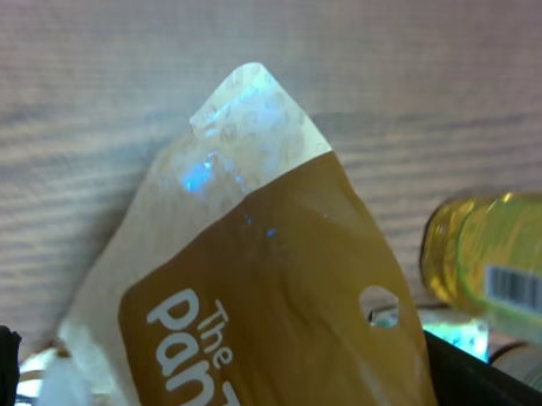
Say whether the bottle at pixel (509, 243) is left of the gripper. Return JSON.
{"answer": false}
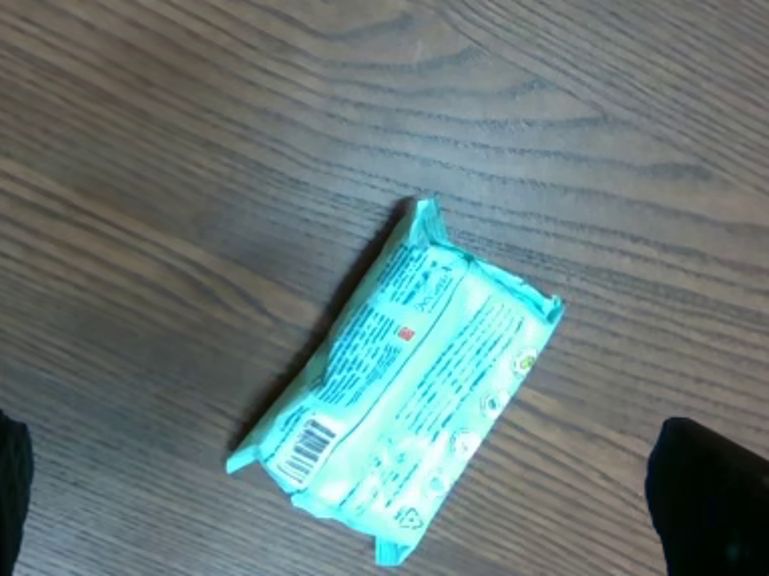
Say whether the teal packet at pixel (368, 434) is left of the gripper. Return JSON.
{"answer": false}
